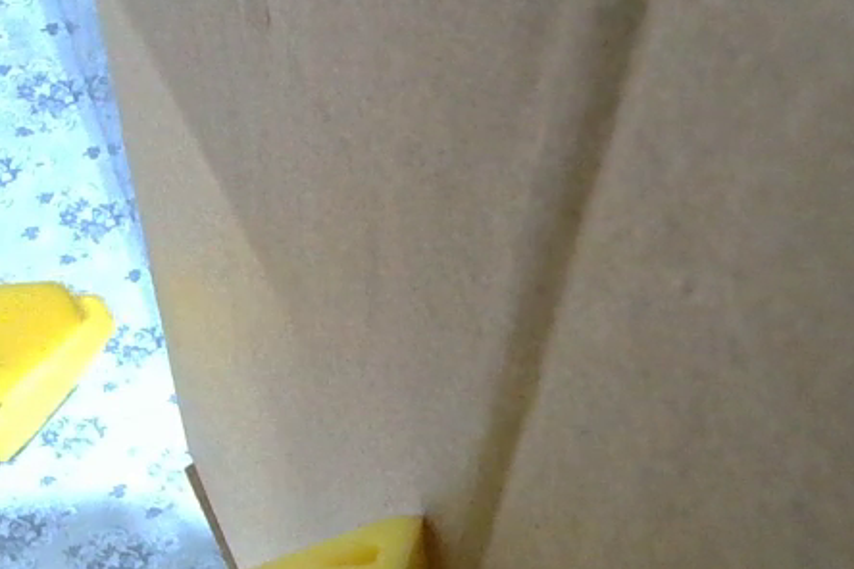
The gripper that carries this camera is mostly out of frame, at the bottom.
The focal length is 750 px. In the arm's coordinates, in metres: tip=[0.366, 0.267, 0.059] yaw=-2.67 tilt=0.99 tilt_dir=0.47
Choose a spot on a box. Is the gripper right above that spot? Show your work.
Box: at (658, 241)
Where the gripper would land: (518, 546)
Offset right in the picture ≈ 0.025 m
Offset up in the picture ≈ 0.051 m
Picture right, in the arm's axes = (cos(yaw), sin(yaw)) = (cos(-2.67), sin(-2.67)) = (-0.891, -0.454)
Picture up, in the arm's axes = (-sin(yaw), cos(yaw)) = (0.454, -0.891)
Move = offset right * picture right + offset up * picture up = 0.025 * (-0.891, -0.454) + 0.051 * (0.454, -0.891) = (0.001, -0.057) m
New position = tip + move = (0.366, 0.267) + (0.001, -0.057) = (0.367, 0.210) m
Distance to move = sqrt(0.001^2 + (-0.057)^2) = 0.057 m
Lined up (within 0.02 m)? 0.057 >= 0.02, so no
